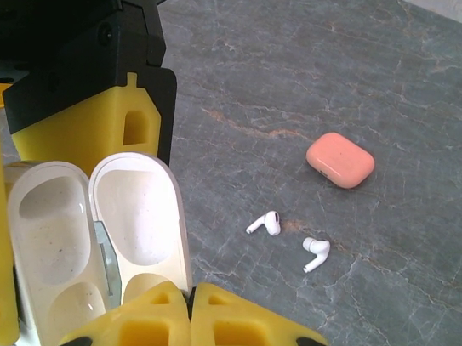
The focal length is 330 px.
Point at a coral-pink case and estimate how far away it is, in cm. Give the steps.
Position in the image: (338, 157)
Edges: (316, 141), (365, 178)
Span in the image = √((365 − 316)² + (178 − 141)²) = 61 px
Real span ≈ 5.8 cm
Distance from the camera = focal length × real span ÷ span in the image = 330 × 5.8 ÷ 61 = 31.4 cm
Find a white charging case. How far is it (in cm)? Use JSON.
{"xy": [96, 241], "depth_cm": 8.4}
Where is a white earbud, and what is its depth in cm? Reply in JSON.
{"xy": [319, 248], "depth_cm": 28.9}
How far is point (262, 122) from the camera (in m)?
0.388
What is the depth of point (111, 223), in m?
0.083
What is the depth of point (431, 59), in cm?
38.8
